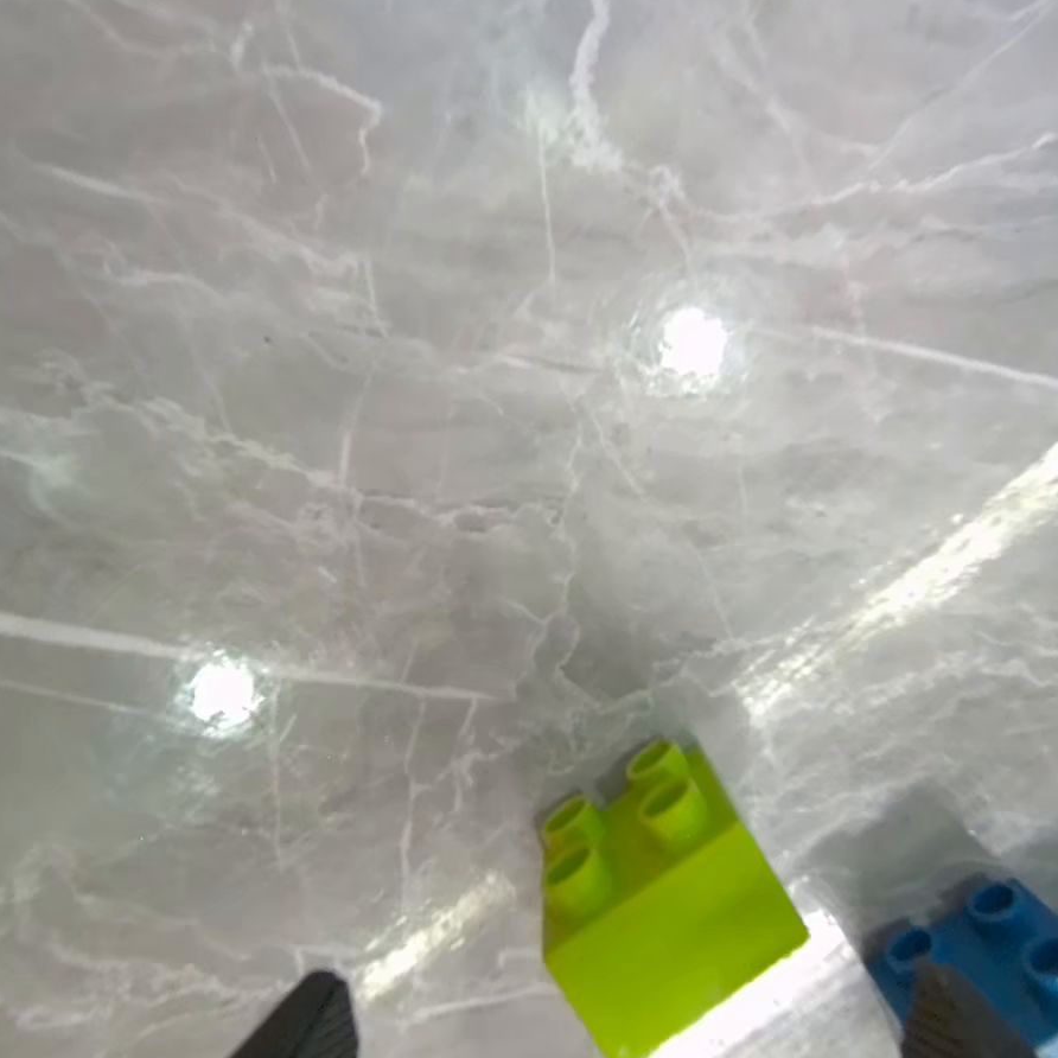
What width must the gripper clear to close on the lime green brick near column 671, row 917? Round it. About 3 centimetres
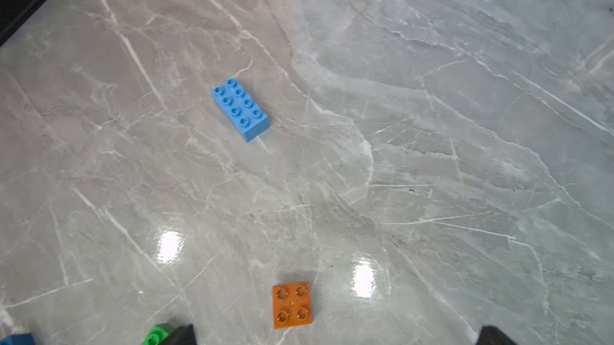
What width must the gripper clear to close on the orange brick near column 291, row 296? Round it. About 3 centimetres
